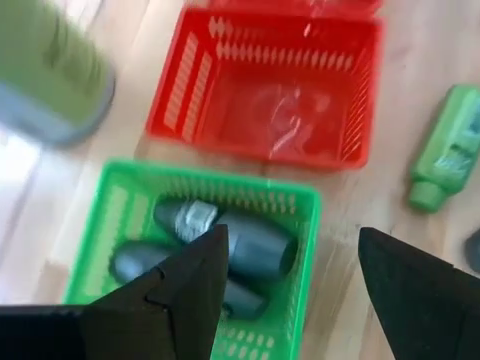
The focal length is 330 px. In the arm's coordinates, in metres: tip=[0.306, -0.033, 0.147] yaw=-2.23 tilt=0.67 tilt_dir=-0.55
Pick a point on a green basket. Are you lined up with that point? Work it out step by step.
Green basket: pixel (286, 204)
Where the gripper would land if lowered vertically: (295, 264)
Gap right in the image ≈ -0.005 m
Gap up in the image ≈ 0.039 m
Image right, in the arm's axes = (cos(yaw), sin(yaw)) = (cos(-2.23), sin(-2.23)) = (-0.612, -0.790)
Image up, in the arm's axes = (-sin(yaw), cos(yaw)) = (0.790, -0.612)
Move = gap right × image right + gap up × image up = -0.005 × (-0.612, -0.790) + 0.039 × (0.790, -0.612) = (0.034, -0.020) m
New position = tip + move = (0.306, -0.033) + (0.034, -0.020) = (0.340, -0.053) m
Distance to move = √(0.034² + (-0.020)²) = 0.039 m
Lined up (within 0.02 m)? 0.039 ≥ 0.02, so no
